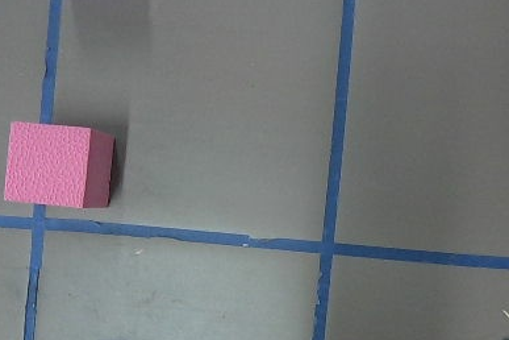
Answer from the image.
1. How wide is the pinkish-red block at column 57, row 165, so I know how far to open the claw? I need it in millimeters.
around 74 millimeters
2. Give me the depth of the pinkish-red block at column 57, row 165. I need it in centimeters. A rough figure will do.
around 45 centimeters
